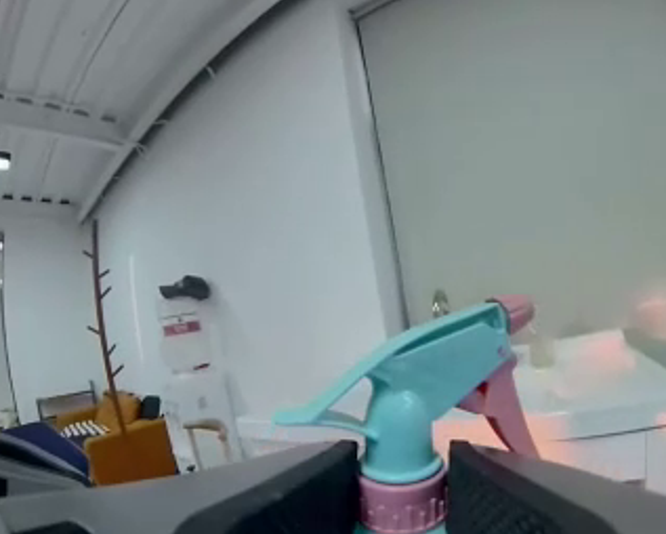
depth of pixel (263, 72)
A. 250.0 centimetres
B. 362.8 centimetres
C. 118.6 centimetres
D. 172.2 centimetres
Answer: D
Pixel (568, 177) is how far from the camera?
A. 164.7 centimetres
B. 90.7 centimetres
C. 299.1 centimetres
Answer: B
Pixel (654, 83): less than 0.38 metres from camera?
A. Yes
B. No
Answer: B
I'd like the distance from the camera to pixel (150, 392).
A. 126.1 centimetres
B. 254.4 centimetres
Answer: B
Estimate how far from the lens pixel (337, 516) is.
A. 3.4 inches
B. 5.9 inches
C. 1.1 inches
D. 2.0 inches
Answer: A
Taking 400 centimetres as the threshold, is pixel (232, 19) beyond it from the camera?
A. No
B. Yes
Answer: A
